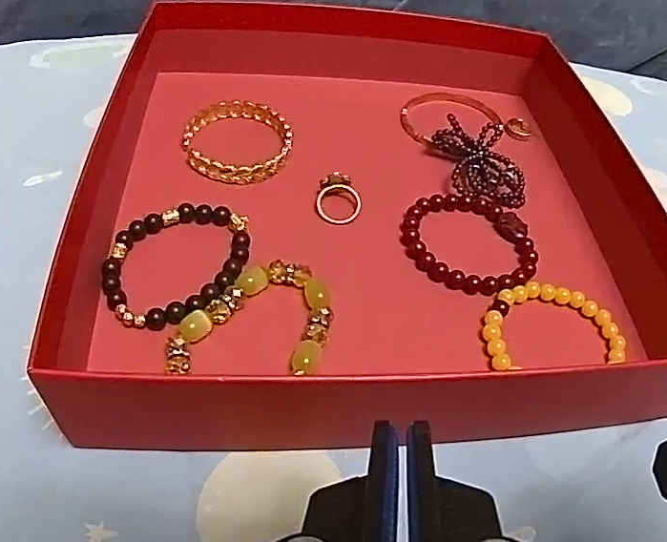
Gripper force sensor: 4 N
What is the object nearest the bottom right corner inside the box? A yellow beaded bracelet
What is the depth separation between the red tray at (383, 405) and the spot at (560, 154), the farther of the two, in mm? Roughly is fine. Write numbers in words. one hundred forty-five millimetres
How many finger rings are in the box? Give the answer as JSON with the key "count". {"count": 1}
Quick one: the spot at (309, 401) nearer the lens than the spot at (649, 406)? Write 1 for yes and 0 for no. 1
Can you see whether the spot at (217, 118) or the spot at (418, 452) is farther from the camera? the spot at (217, 118)
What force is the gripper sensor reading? The gripper force sensor reads 4 N.
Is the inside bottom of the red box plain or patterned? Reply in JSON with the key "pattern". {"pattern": "plain"}
